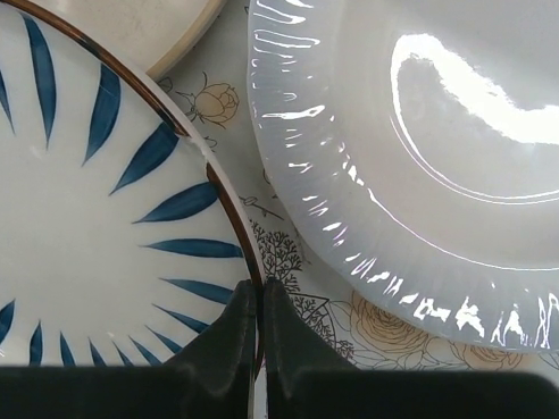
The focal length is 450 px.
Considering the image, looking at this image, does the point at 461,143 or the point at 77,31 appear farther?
the point at 461,143

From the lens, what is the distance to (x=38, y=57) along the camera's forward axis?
136 mm

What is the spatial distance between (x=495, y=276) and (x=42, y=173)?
0.165 m

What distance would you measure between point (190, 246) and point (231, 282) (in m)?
0.019

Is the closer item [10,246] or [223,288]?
[223,288]

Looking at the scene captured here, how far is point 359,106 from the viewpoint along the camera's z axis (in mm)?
157

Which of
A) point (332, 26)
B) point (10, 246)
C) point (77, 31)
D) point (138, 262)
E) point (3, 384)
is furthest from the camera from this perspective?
point (10, 246)

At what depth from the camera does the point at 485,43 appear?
158 millimetres

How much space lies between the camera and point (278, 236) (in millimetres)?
195

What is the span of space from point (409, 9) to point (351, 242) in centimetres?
8.2

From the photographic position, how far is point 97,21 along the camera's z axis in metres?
0.179

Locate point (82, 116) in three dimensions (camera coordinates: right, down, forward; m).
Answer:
(-0.064, -0.030, 0.143)

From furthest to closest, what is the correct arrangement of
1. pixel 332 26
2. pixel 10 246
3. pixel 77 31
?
1. pixel 10 246
2. pixel 332 26
3. pixel 77 31

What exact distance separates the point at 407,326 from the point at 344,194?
75 millimetres

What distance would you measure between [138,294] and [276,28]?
113 millimetres

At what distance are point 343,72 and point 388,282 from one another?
72 millimetres

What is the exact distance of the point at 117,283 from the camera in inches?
7.05

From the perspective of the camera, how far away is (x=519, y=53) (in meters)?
0.157

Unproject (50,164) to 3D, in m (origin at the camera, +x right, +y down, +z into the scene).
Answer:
(-0.083, -0.016, 0.160)

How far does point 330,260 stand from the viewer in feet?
0.501

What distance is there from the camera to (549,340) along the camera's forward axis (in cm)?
14.4

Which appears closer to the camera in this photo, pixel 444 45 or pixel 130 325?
pixel 444 45

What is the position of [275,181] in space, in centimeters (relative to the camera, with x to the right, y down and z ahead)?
(-0.1, -0.9, 15.1)
